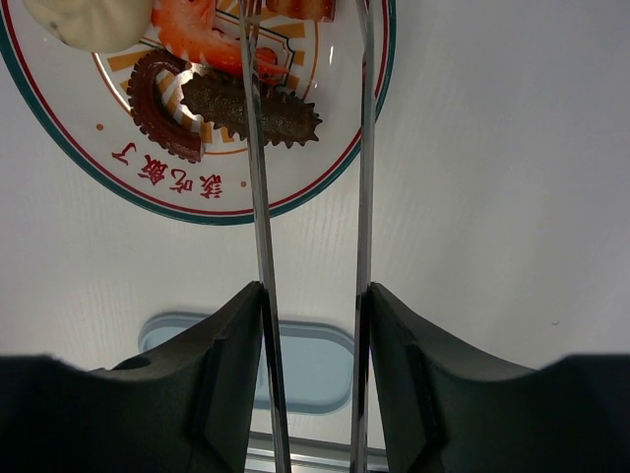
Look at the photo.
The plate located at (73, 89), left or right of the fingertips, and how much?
Roughly 13.5 centimetres to the left for the plate located at (73, 89).
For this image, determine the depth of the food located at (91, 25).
I'd say 17.3 centimetres.
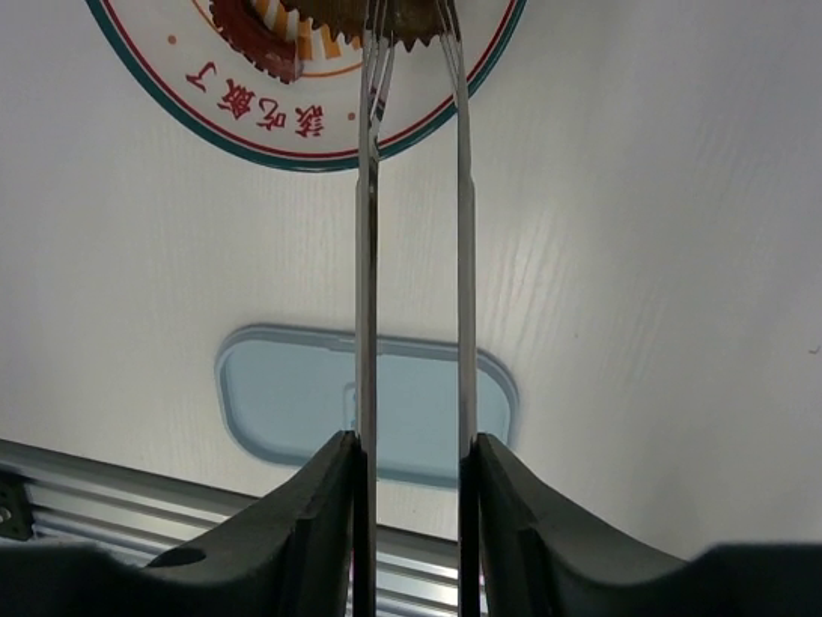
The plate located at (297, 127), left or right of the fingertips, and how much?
Roughly 5.6 centimetres to the left for the plate located at (297, 127).
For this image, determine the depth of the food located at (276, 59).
I'd say 25.2 centimetres.
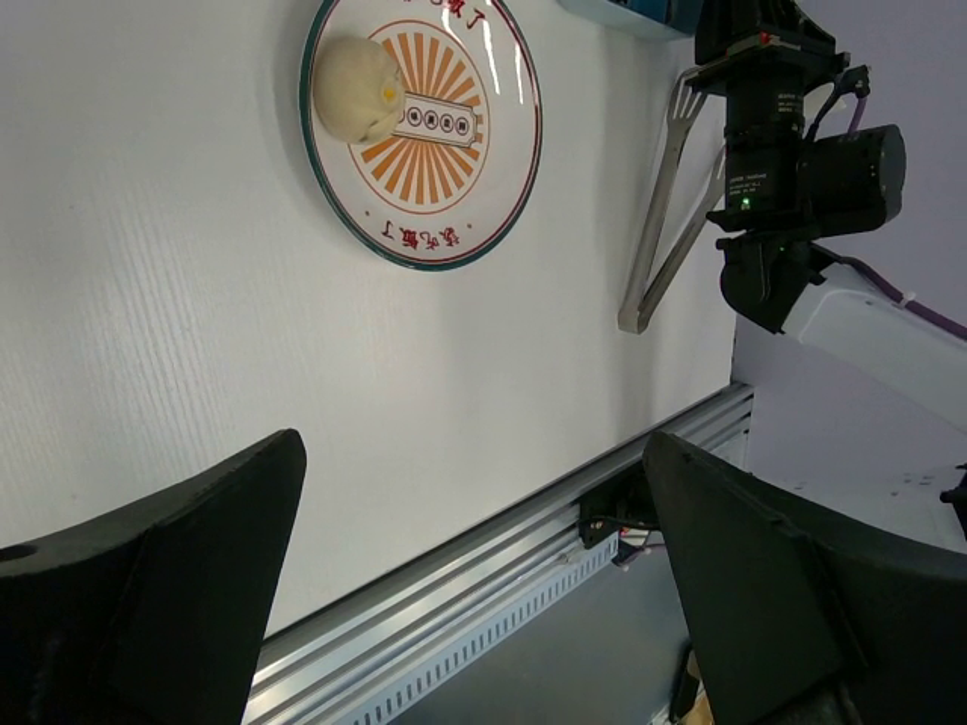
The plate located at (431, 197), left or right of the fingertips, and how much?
Roughly 3.9 centimetres to the left for the plate located at (431, 197).
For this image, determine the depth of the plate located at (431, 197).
I'd say 42.6 centimetres.
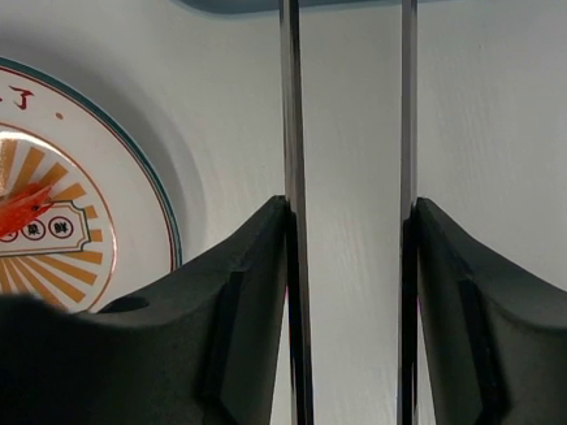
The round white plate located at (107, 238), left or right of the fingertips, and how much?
Roughly 12.9 centimetres to the left for the round white plate located at (107, 238).
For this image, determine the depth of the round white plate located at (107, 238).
I'd say 26.6 centimetres.
